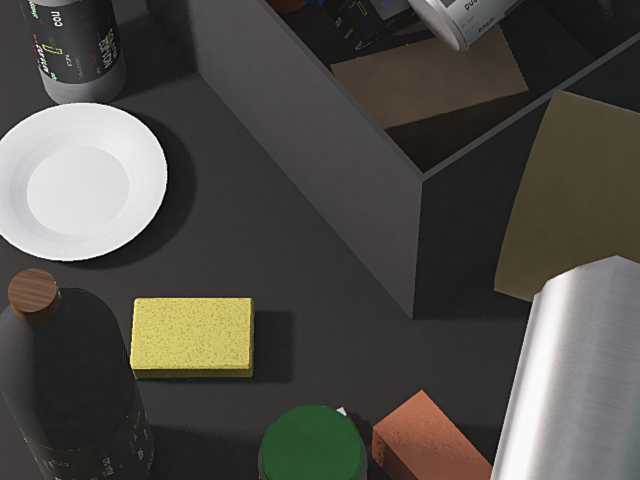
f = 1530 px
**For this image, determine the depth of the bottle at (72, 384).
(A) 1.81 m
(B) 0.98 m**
(B)

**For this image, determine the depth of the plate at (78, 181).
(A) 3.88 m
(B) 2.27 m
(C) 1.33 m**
(C)

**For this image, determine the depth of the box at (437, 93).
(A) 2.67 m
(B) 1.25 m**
(B)

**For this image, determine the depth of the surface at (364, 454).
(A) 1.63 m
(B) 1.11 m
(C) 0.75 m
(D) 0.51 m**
(B)

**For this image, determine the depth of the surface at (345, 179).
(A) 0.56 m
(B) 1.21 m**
(B)

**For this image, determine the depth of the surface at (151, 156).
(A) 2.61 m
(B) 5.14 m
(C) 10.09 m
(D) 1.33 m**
(D)

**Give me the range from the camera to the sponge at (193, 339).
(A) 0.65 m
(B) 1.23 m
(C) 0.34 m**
(B)

